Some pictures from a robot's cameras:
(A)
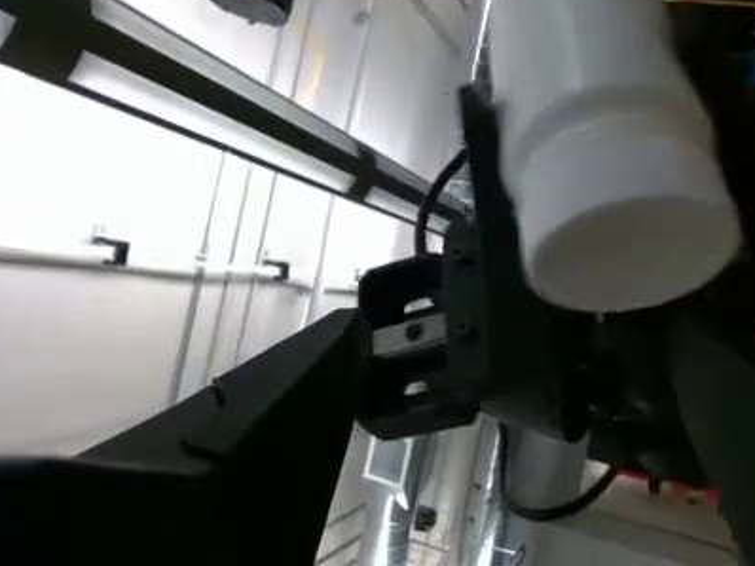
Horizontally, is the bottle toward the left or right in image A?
Right
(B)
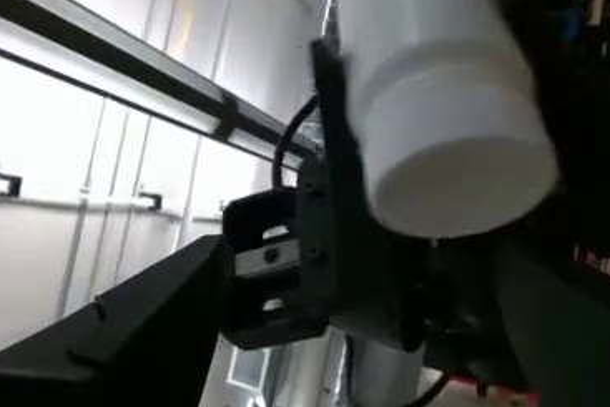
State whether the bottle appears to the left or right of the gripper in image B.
Right
